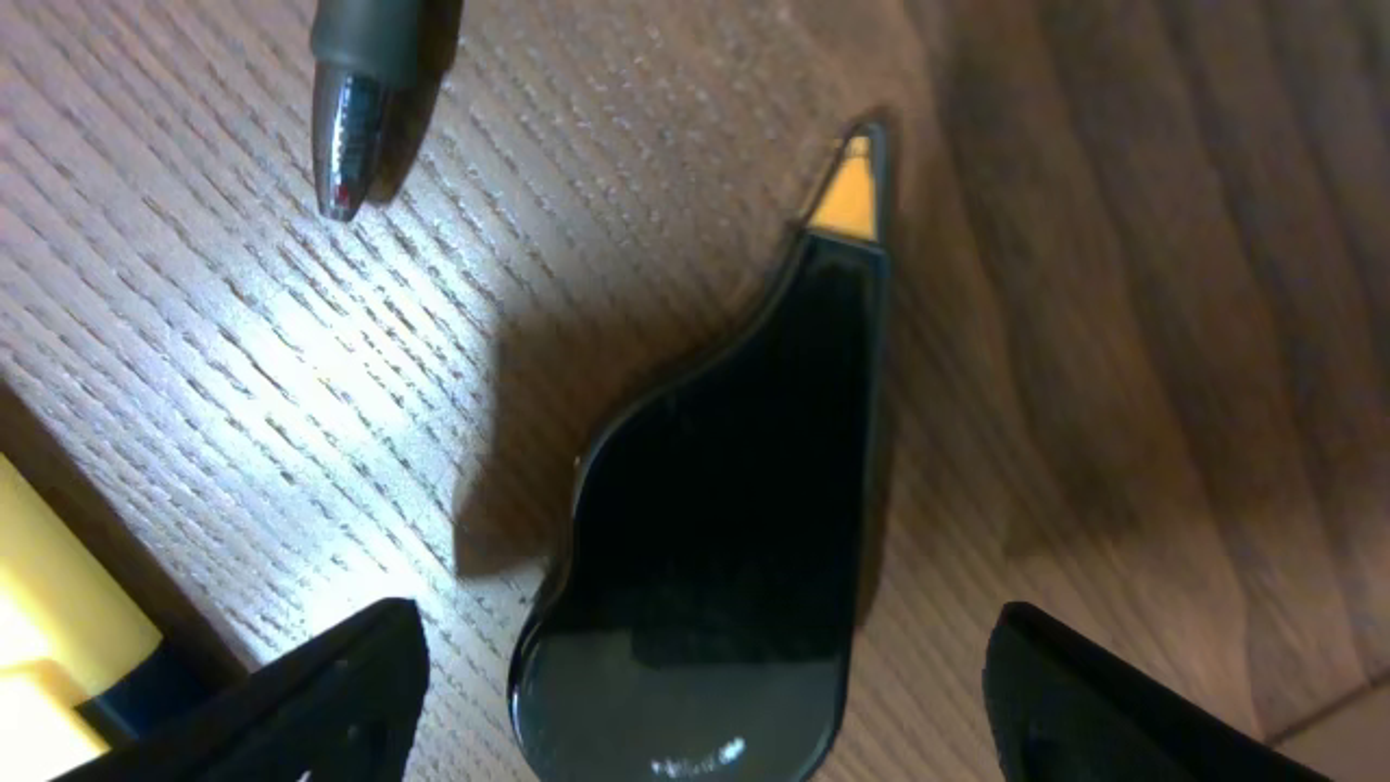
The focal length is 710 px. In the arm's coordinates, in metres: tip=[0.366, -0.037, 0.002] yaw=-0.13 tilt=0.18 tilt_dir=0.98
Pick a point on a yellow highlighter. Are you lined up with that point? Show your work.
Yellow highlighter: at (98, 683)
Going straight down, the gripper lands at: (694, 641)
Gap right in the image ~ -0.080 m
Gap up in the image ~ -0.005 m
Image right, in the arm's axes = (cos(yaw), sin(yaw)) = (cos(-0.13), sin(-0.13)) = (0.992, -0.130)
Image up, in the arm's axes = (-sin(yaw), cos(yaw)) = (0.130, 0.992)
Move = gap right * image right + gap up * image up = -0.080 * (0.992, -0.130) + (-0.005) * (0.130, 0.992) = (-0.080, 0.005) m
New position = tip + move = (0.366, -0.037) + (-0.080, 0.005) = (0.286, -0.032) m
Distance to move = sqrt((-0.080)**2 + 0.005**2) = 0.080 m
Lined up (within 0.02 m)? 0.080 >= 0.02, so no
